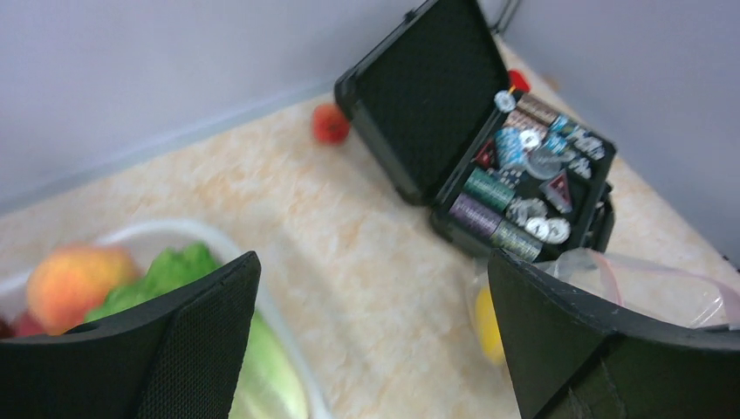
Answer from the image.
- Explaining to a person looking back at the camera: is the orange-pink peach on their right or left relative to the yellow fruit located at <486, 326>?
a) left
b) right
- b
- Hauling the orange-pink peach over to the yellow fruit located at <486, 326>, which side of the orange-pink peach is the leading side, left or right?
a) left
b) right
- b
- Compared with the yellow fruit located at <486, 326>, does the orange-pink peach need the focus ring turned more toward infinity?
a) no
b) yes
- a
- To make the yellow fruit located at <486, 326> as far from the camera as the orange-pink peach, which way would the yellow fruit located at <486, 326> need to move, toward the camera or away from the camera?
a) toward the camera
b) away from the camera
- a
